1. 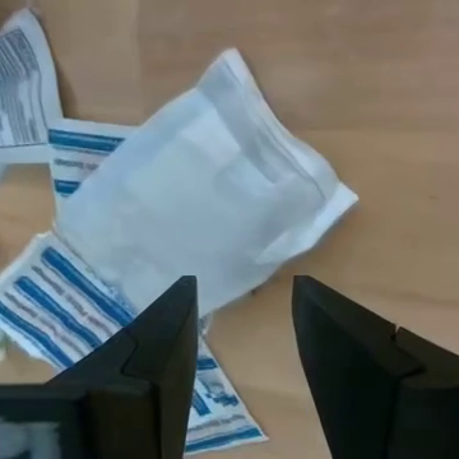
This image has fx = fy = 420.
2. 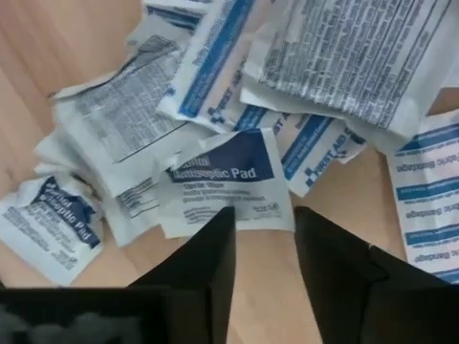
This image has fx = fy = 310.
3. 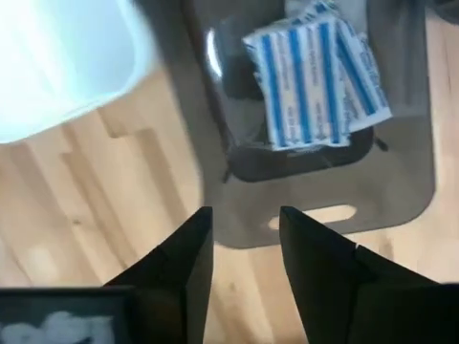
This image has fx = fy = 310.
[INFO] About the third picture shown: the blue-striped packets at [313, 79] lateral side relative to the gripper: right
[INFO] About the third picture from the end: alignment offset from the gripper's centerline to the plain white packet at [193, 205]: 2 cm to the left, then 2 cm up
